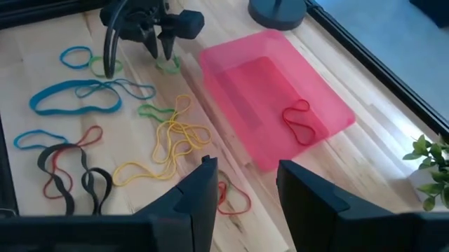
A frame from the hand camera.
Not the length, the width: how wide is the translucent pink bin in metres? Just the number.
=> 0.191
